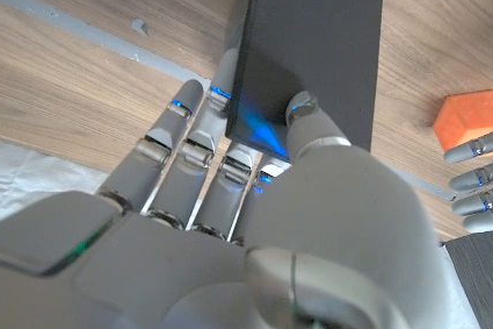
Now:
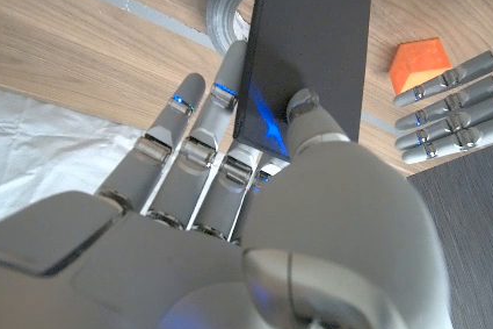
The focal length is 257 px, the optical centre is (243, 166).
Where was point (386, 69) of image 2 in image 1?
[430, 123]
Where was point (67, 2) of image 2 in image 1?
[73, 52]
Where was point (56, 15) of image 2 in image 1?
[60, 66]
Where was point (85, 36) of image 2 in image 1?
[90, 87]
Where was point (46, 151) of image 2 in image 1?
hidden
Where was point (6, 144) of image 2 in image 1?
out of view
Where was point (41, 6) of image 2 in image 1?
[45, 56]
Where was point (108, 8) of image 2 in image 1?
[116, 58]
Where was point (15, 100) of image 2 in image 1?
[15, 152]
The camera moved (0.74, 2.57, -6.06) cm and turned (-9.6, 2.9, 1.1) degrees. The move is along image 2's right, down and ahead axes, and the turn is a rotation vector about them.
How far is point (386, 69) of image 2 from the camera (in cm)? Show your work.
Same point in image 1: (430, 123)
Lens distortion: small, but non-square pixels can throw off triangulation
Depth by eye ≈ 41.8 cm
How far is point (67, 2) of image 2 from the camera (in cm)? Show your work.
Same point in image 1: (73, 52)
Lens distortion: small, but non-square pixels can throw off triangulation
Depth by eye ≈ 31.9 cm
